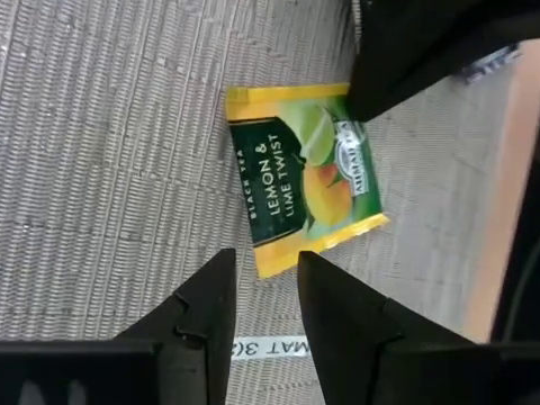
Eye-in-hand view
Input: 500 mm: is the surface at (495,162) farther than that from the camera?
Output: no
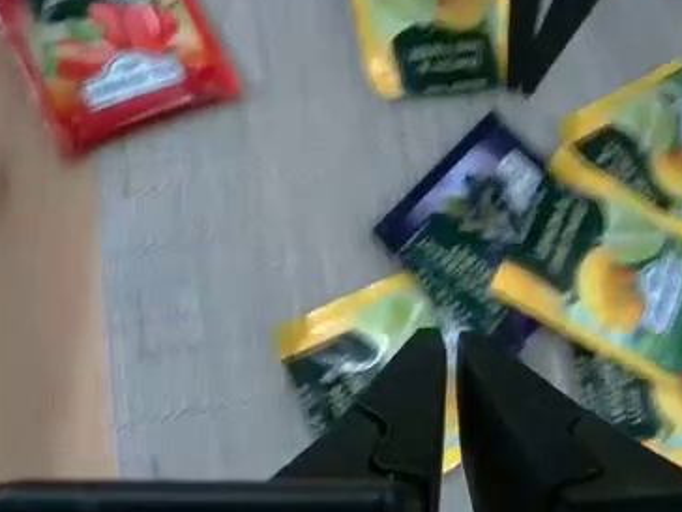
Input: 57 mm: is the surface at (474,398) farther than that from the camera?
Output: yes
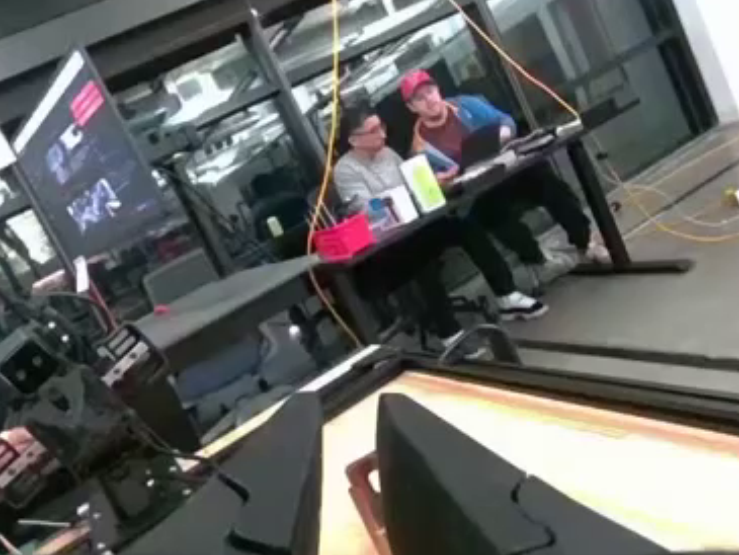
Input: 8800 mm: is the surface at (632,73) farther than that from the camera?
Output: no
